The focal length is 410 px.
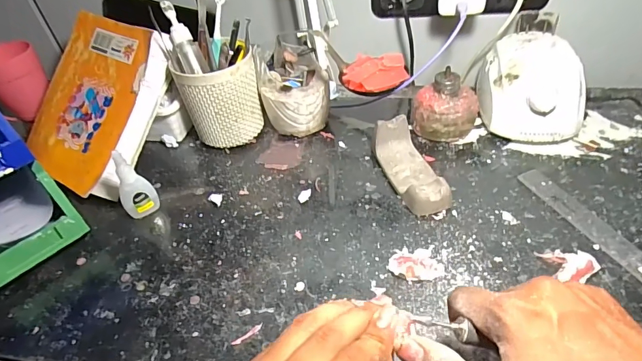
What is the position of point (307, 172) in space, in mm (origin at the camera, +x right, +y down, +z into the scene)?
(-16, -10, 486)

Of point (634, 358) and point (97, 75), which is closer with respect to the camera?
point (634, 358)

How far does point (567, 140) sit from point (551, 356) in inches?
13.50

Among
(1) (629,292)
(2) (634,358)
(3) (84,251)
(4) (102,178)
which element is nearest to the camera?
(2) (634,358)

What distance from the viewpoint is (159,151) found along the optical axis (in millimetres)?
550

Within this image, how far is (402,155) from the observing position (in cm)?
48.0

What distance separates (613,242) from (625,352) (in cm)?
20.4

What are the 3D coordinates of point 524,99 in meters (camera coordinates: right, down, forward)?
(0.225, -0.090, 0.458)

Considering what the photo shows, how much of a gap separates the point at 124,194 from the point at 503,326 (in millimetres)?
378

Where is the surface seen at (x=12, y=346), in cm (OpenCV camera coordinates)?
(-26.9, 14.4, 36.2)

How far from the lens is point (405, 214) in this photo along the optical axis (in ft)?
1.39

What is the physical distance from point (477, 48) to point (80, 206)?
1.770 ft

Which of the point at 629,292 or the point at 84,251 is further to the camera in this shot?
the point at 84,251

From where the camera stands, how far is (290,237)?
41.8cm

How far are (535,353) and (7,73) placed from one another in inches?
27.36

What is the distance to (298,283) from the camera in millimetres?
377

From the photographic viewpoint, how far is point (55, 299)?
0.39 metres

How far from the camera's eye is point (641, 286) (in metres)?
0.34

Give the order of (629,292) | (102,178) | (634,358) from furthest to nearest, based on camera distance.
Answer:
(102,178) → (629,292) → (634,358)

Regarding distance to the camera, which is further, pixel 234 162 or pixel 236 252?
pixel 234 162

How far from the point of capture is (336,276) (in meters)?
0.38

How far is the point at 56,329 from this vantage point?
1.197 ft

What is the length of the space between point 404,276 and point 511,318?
152mm
